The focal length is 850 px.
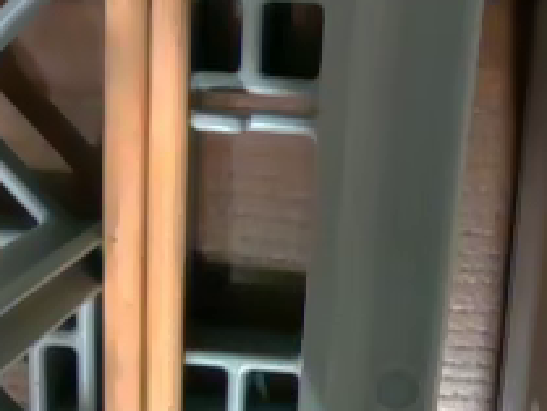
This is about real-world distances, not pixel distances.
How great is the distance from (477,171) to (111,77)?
0.229ft

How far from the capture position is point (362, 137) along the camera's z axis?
0.228 feet

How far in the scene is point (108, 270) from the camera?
0.484 feet

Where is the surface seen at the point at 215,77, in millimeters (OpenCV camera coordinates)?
(-10, -22, 151)

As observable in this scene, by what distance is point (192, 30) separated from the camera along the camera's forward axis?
14.7 cm

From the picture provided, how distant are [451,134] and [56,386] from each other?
11.4 cm

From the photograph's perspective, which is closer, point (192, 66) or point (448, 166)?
point (448, 166)

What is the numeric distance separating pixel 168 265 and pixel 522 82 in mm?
74

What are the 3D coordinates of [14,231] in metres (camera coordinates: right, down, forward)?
(-0.047, 0.005, 0.159)

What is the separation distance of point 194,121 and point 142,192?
1.7 cm

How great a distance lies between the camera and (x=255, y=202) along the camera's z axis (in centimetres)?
16.0

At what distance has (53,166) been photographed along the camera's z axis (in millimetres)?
166

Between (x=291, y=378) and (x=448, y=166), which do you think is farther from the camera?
(x=291, y=378)

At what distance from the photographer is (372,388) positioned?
0.237ft

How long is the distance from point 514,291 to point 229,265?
0.187 ft

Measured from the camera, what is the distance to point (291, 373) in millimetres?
158

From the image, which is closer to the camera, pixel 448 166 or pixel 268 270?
pixel 448 166

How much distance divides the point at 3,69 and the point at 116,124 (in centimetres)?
3.5

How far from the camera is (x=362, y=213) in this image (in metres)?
0.070

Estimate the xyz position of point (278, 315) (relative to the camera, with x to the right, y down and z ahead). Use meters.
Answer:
(0.001, 0.021, 0.164)

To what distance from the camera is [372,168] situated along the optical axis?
0.228 feet
